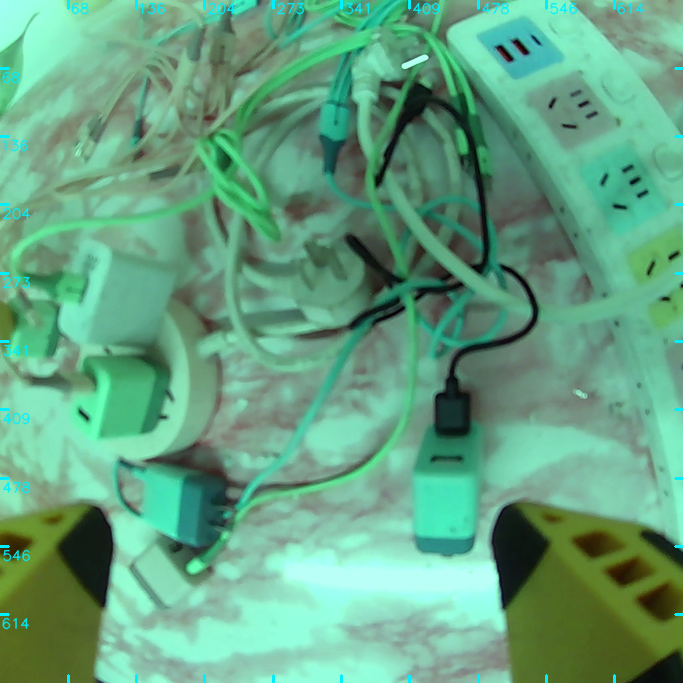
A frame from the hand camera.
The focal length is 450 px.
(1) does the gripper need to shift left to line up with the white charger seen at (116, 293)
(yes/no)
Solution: Yes.
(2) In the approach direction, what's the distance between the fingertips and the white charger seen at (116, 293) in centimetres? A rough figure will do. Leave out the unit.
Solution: 13
